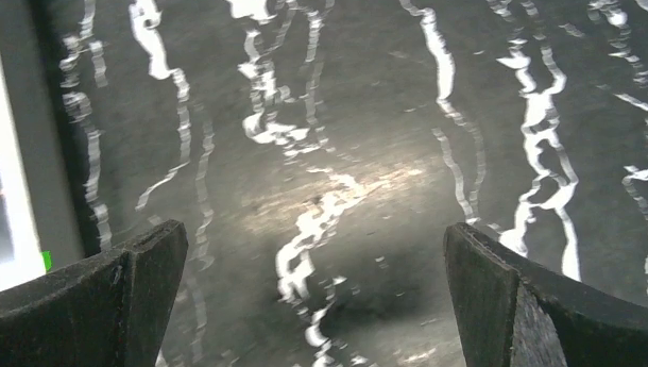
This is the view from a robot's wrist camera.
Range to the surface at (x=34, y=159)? approximately 23.6cm
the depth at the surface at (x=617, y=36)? approximately 22.9cm
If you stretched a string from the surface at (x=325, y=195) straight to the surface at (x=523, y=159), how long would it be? approximately 10.0cm
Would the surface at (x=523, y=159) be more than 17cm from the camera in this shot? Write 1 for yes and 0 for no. 1
